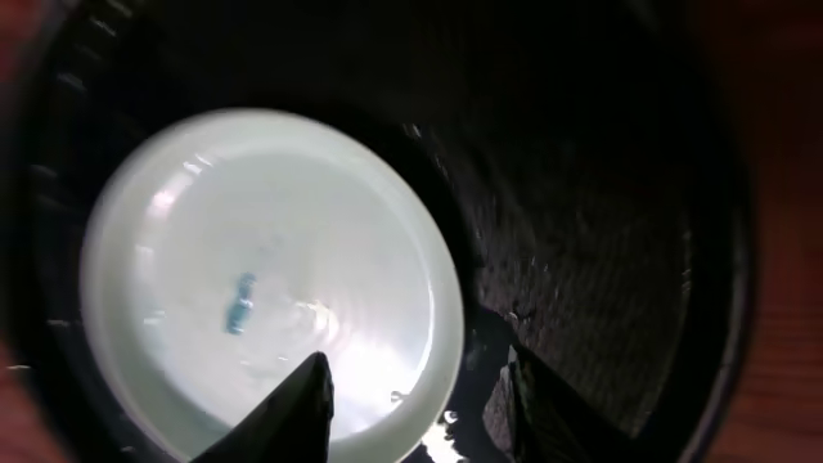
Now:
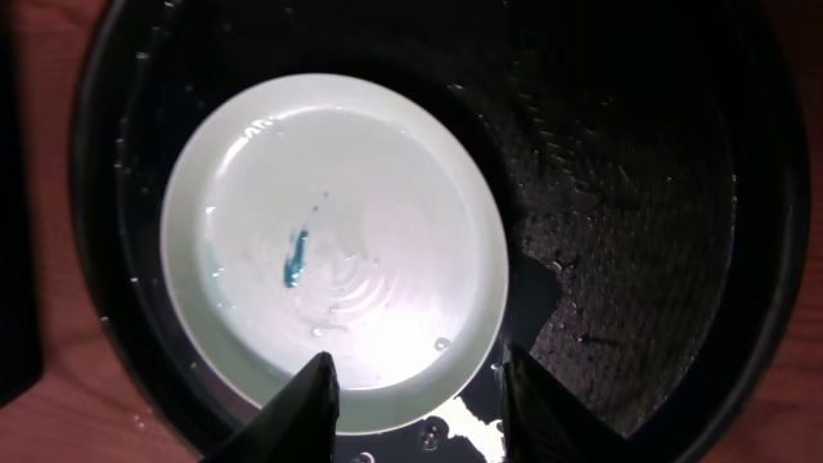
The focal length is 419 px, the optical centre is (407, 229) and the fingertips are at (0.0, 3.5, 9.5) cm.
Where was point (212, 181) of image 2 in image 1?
[147, 219]
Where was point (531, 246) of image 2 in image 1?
[488, 296]
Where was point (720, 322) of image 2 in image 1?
[675, 376]
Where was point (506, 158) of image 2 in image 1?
[463, 206]
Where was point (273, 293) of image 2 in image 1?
[215, 340]
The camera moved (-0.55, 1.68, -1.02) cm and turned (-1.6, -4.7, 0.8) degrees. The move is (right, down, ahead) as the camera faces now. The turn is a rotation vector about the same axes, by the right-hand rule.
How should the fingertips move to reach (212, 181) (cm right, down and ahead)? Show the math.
Same point in image 1: (147, 219)
Lens distortion: small
Without the rotation = (147, 219) rotated by (1.6, 4.7, -0.8) degrees = (192, 211)
Shift in y = 211 - 181 = 30 px
Pixels from centre = 211 - 229 = -18 px
Depth = (focal length · move down - pixels from centre · move ahead) / shift = (419 · 1.68 - (-18) · (-1.02)) / 30 = (703.92 - 18.36) / 30 = 685.56 / 30 = 22.9 cm
Right of the camera = (x - centre x) · depth / focal length = (212 - 407) · 22.9 / 419 = -10.7 cm
Down from the camera = (y - centre y) · depth / focal length = (181 - 229) · 22.9 / 419 = -2.6 cm
Offset = (right, down, depth) - fingertips = (-10.7, -2.6, 22.9) - (0.0, 3.5, 9.5) = (-10.7, -6.1, 13.4) cm
Would the fingertips close on that exact spot? no
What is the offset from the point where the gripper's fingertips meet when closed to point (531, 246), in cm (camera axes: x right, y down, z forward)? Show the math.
Same point in image 1: (488, 296)
Lens distortion: small
Without the rotation = (488, 296) rotated by (1.6, 4.7, -0.8) degrees = (525, 284)
Shift in y = 284 - 246 = 38 px
Pixels from centre = 284 - 229 = 55 px
Depth = (focal length · move down - pixels from centre · move ahead) / shift = (419 · 1.68 - 55 · (-1.02)) / 38 = (703.92 - (-56.1)) / 38 = 760.02 / 38 = 20.0 cm
Right of the camera = (x - centre x) · depth / focal length = (531 - 407) · 20.0 / 419 = 5.9 cm
Down from the camera = (y - centre y) · depth / focal length = (246 - 229) · 20.0 / 419 = 0.8 cm
Offset = (right, down, depth) - fingertips = (5.9, 0.8, 20.0) - (0.0, 3.5, 9.5) = (5.9, -2.7, 10.5) cm
Would the fingertips close on that exact spot? no
